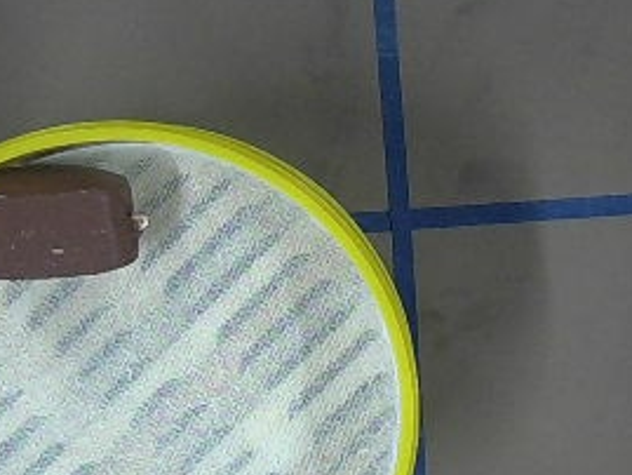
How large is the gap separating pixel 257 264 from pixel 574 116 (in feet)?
0.58

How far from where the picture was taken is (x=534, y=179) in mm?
515

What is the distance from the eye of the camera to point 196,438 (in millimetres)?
442

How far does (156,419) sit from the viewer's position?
1.454 ft

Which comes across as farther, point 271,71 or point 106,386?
point 271,71

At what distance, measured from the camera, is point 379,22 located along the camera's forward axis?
0.52 metres

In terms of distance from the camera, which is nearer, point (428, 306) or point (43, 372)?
point (43, 372)

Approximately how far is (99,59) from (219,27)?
0.06 m

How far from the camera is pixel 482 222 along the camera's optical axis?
1.696 feet

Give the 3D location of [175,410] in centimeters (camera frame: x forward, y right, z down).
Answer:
(44.2, -5.7, 7.0)

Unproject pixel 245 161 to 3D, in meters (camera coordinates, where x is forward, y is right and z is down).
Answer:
(0.425, -0.026, -0.029)

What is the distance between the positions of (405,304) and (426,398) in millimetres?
47

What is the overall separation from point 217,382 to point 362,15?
0.619ft

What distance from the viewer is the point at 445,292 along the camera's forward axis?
52.0 cm

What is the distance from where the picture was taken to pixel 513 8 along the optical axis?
51.2cm

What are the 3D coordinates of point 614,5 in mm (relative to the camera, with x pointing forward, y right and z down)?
(508, 140, -108)

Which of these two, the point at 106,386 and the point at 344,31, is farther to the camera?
the point at 344,31

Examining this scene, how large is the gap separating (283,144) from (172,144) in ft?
0.33

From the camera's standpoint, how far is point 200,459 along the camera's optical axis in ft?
1.45

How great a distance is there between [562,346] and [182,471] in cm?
19.4

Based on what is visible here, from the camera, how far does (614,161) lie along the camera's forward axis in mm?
511
